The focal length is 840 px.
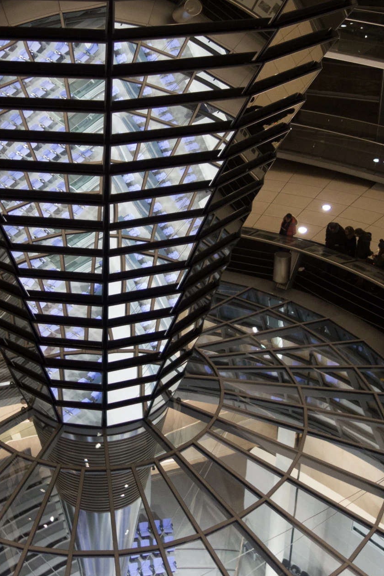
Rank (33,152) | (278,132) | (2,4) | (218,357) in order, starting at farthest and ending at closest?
1. (218,357)
2. (278,132)
3. (33,152)
4. (2,4)

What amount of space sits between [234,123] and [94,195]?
2298mm

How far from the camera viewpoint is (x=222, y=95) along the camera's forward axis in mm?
11400

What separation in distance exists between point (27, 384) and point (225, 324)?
19.8 feet

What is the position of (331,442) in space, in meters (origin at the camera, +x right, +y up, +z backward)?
(2.69, -2.99, -16.69)

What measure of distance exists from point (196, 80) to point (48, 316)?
4.82 m

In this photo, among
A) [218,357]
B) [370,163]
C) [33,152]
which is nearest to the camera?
[33,152]

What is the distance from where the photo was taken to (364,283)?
20.8 m

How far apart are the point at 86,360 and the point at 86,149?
4222mm

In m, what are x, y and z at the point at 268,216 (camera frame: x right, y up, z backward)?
(2.25, 2.13, -24.88)

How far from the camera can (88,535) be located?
47.8 feet

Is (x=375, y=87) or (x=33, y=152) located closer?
(x=33, y=152)

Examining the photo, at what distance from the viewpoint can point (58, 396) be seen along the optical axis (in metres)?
15.3

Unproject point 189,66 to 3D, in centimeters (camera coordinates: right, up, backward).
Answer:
(-3, 284, -1064)

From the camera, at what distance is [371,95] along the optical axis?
29544 mm

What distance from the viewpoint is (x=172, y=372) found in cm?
1619

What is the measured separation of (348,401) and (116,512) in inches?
229

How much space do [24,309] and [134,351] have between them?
213 cm

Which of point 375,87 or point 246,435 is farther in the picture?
point 375,87

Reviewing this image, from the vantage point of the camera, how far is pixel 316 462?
16090 mm

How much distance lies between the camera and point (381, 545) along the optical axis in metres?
14.8

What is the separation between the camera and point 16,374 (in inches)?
641
